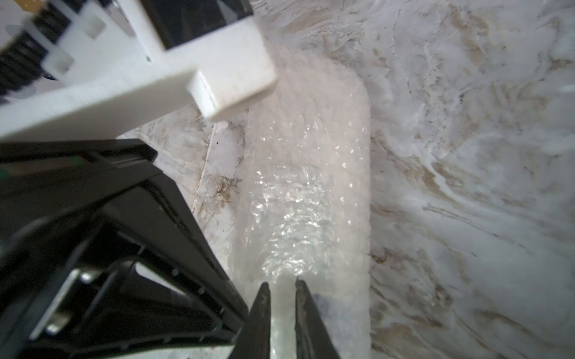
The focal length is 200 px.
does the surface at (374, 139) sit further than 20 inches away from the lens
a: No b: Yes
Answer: a
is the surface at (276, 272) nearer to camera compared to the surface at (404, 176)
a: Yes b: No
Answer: a
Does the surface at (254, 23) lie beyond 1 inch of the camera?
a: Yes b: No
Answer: a
